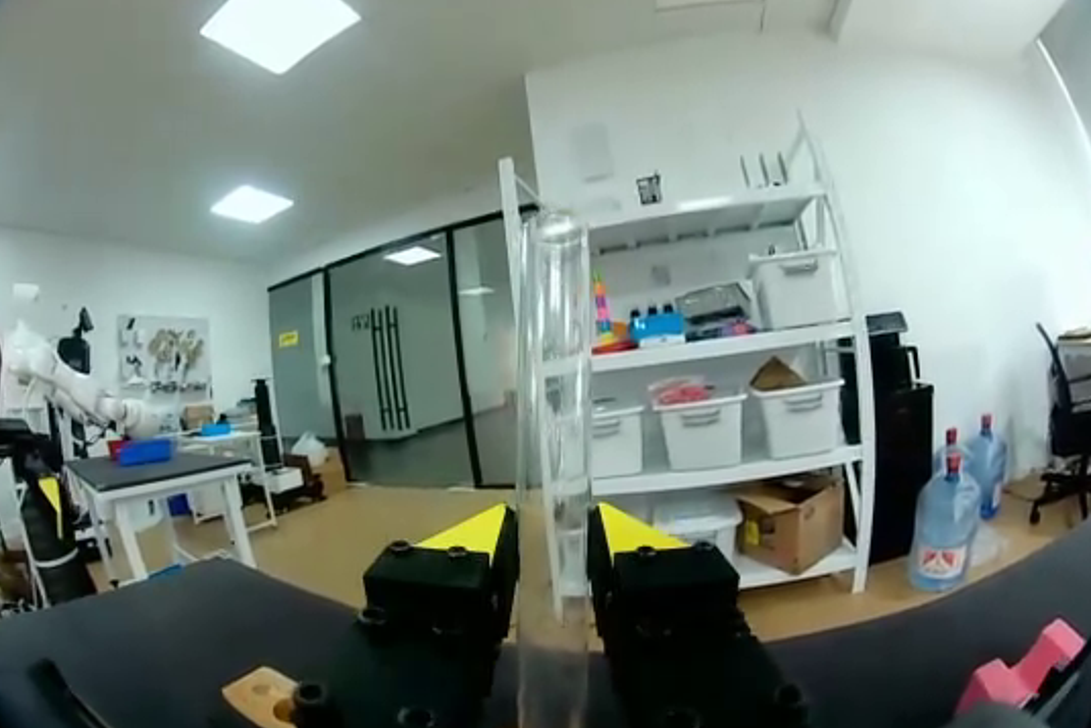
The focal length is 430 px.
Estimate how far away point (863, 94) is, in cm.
148.5
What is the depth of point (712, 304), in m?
1.446
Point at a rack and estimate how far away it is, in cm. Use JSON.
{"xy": [804, 204], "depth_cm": 133.5}
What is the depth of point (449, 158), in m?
3.025
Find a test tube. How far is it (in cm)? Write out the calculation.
Location: (555, 335)
Edge pixels: (518, 515), (586, 515)
Size in the image = 586 - 518 = 68 px
Physical size ≈ 1.5 cm
Depth = focal length * physical size / size in the image = 430 * 1.5 / 68 = 9.5 cm
